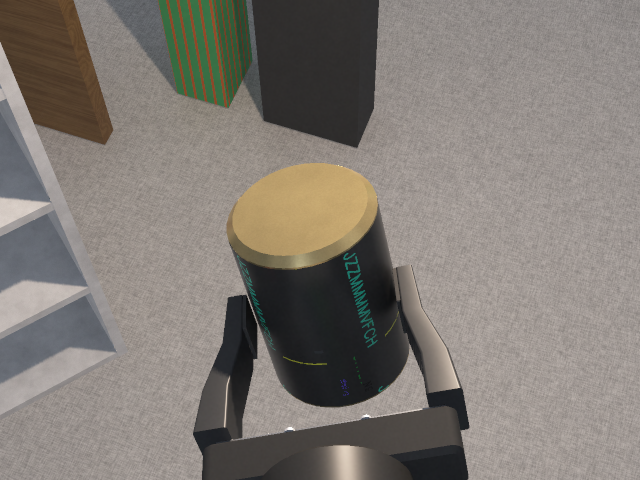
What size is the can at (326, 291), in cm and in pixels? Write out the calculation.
Physical span ≈ 12.6 cm
Opposite edges: (286, 168), (363, 401)
Span in the image = √((363 - 286)² + (401 - 168)²) = 245 px
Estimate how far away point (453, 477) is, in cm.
45.2
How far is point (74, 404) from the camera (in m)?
1.76
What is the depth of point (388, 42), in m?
2.13
